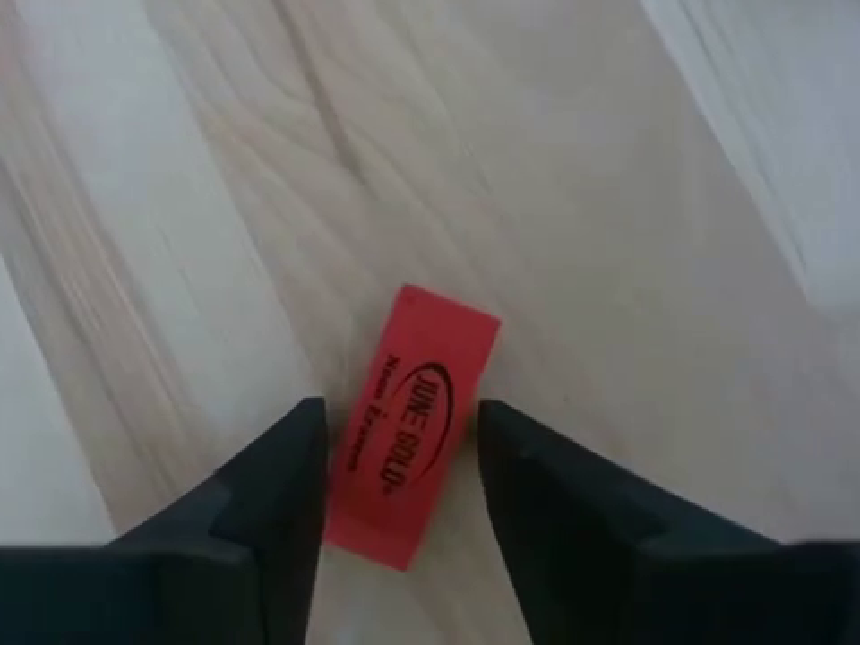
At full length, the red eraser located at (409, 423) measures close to 1.9 inches.
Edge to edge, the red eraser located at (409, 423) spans 0.8 inches.
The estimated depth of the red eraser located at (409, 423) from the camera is 4.0 inches.
